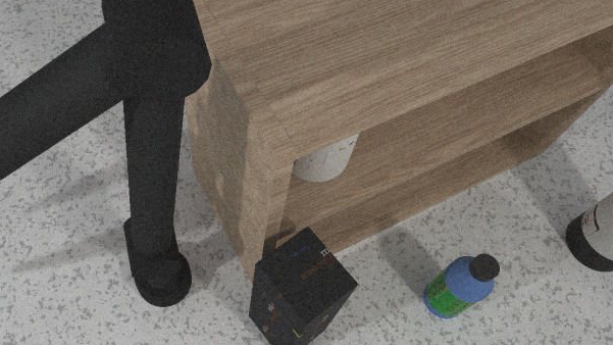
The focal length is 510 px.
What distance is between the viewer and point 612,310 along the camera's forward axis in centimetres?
75.0

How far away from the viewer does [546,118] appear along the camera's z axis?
0.815m

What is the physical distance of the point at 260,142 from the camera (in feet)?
1.353

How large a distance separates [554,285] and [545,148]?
0.217m

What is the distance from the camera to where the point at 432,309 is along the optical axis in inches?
27.69

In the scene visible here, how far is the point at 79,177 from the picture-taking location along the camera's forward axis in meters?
0.740

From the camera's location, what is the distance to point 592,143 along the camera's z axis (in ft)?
2.930

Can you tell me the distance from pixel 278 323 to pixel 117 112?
0.454m

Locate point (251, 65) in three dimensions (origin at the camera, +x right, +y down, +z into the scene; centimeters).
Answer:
(-4.7, -8.9, 43.1)

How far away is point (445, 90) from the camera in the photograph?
452 mm

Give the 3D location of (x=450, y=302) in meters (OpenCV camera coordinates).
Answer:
(0.178, 0.163, 0.660)

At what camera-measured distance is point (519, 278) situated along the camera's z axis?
29.74 inches

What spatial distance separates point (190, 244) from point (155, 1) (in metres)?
0.478
